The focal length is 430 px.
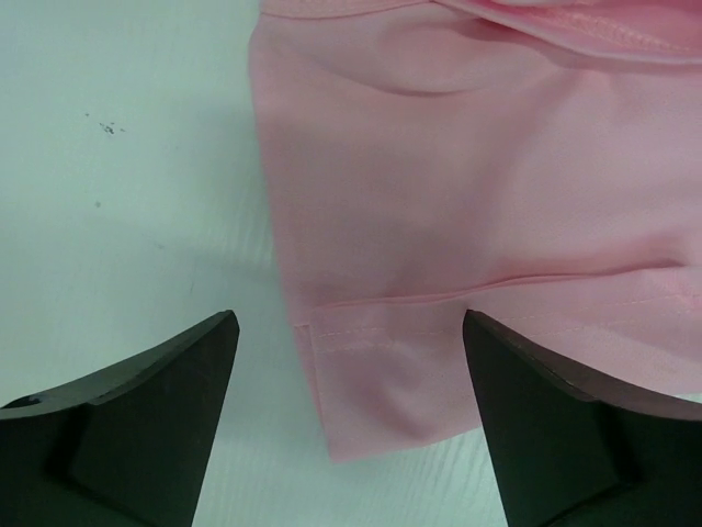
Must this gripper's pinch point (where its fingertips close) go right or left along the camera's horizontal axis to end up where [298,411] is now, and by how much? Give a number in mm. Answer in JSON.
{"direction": "left", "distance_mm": 21}

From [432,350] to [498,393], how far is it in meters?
0.06

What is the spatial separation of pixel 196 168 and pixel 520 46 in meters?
0.14

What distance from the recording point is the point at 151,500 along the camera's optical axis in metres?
0.09

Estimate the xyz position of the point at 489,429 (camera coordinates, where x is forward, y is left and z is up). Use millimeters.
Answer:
(124, -40, -46)

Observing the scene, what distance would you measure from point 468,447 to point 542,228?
92 mm

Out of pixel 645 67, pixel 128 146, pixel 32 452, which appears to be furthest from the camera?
pixel 128 146

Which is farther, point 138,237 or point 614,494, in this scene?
point 138,237

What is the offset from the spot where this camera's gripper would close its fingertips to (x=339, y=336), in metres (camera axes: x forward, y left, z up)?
(0.028, 0.004, -0.010)

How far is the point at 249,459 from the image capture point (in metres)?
0.18

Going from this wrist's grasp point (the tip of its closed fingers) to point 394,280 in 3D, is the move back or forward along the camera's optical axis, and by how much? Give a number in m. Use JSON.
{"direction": "forward", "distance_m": 0.024}

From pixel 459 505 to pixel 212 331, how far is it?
125mm

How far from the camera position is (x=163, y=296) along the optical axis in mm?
186

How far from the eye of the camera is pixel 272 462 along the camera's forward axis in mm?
183

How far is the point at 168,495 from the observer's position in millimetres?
98

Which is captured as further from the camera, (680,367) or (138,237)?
(138,237)

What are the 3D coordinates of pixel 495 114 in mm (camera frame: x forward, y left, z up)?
(167, -55, 61)

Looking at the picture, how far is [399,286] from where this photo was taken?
17.3 centimetres

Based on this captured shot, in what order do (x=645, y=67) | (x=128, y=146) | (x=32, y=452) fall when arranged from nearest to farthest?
(x=32, y=452) → (x=645, y=67) → (x=128, y=146)

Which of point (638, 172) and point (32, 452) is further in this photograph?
point (638, 172)

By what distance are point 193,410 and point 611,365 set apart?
15.1cm

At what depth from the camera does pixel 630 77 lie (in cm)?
16.0

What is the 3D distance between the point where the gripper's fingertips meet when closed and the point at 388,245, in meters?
0.04

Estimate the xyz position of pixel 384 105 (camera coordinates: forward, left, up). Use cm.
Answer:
(17.2, -1.2, 6.6)

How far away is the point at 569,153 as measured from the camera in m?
0.16

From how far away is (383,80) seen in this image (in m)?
0.17

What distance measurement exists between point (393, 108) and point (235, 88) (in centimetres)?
6.7
